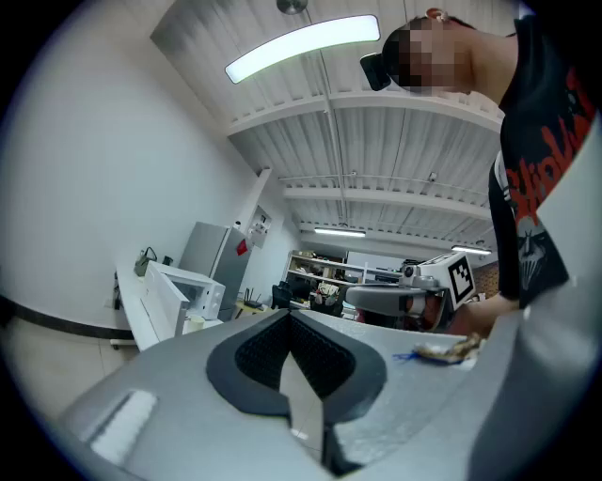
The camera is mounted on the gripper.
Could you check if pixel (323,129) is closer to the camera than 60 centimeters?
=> No
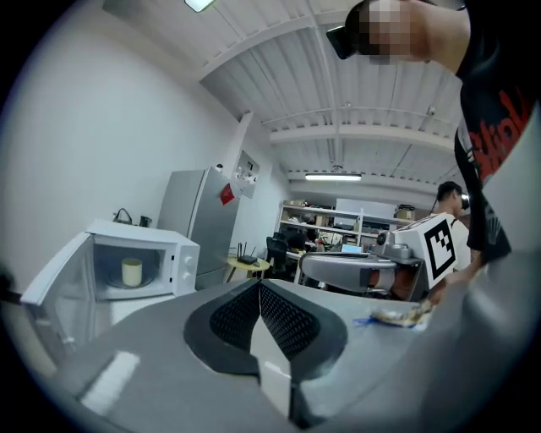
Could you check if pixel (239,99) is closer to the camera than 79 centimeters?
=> No
